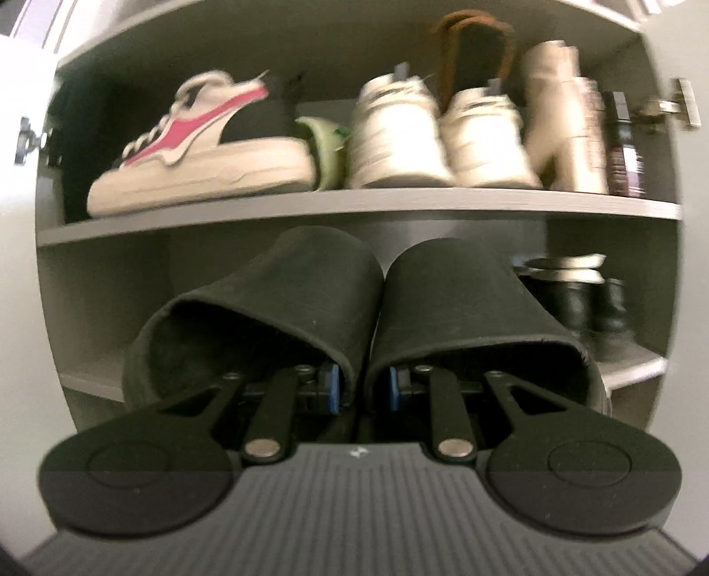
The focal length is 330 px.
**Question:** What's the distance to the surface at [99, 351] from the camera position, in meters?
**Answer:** 0.343 meters

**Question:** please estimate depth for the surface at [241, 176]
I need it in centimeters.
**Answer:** 24.7 centimeters

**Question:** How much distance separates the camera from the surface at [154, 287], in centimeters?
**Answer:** 47.8 centimeters

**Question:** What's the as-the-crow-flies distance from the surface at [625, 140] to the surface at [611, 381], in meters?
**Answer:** 0.280 meters

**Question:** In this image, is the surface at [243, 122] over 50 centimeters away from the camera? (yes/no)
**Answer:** no

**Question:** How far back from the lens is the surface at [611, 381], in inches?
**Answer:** 11.4 inches

